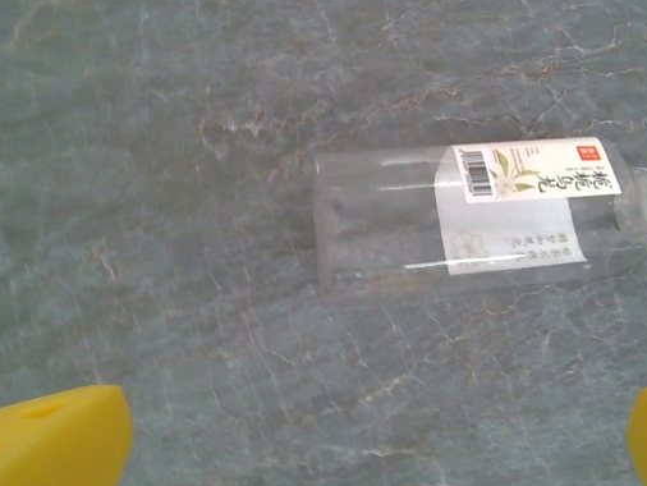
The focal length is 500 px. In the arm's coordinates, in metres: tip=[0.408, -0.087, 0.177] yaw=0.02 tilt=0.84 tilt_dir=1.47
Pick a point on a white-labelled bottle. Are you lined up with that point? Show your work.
White-labelled bottle: pixel (494, 216)
Where the gripper would land if lowered straight down: (340, 419)
Offset right in the picture ≈ 0.070 m
Offset up in the picture ≈ 0.089 m
Picture right, in the arm's axes = (cos(yaw), sin(yaw)) = (cos(0.02), sin(0.02)) = (1.000, 0.020)
Picture up, in the arm's axes = (-sin(yaw), cos(yaw)) = (-0.020, 1.000)
Move = offset right × picture right + offset up × picture up = 0.070 × (1.000, 0.020) + 0.089 × (-0.020, 1.000) = (0.068, 0.090) m
Target = tip + move = (0.408, -0.087) + (0.068, 0.090) = (0.476, 0.003) m
Distance to move = √(0.068² + 0.090²) = 0.113 m
Lined up (within 0.02 m)? 0.113 ≥ 0.02, so no
